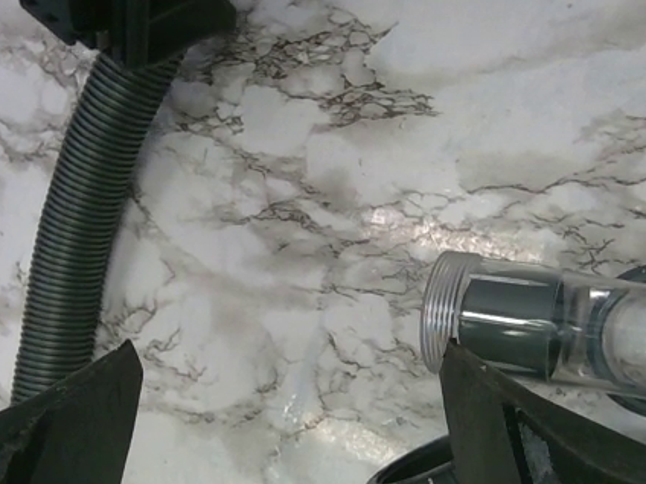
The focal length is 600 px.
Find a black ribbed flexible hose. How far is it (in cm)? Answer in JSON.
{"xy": [121, 99], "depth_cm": 35.9}
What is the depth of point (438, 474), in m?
0.241
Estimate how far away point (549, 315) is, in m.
0.236
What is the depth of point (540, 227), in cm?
28.9
